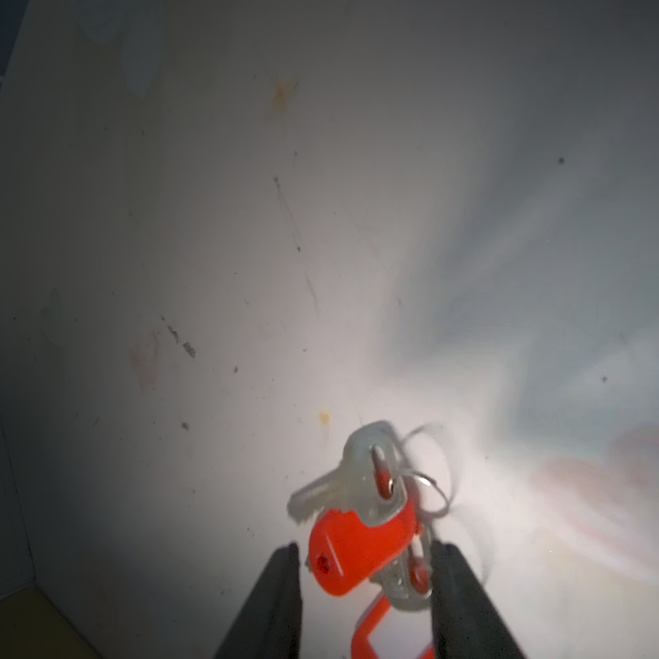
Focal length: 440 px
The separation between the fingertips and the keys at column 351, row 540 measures 4.7 centimeters.
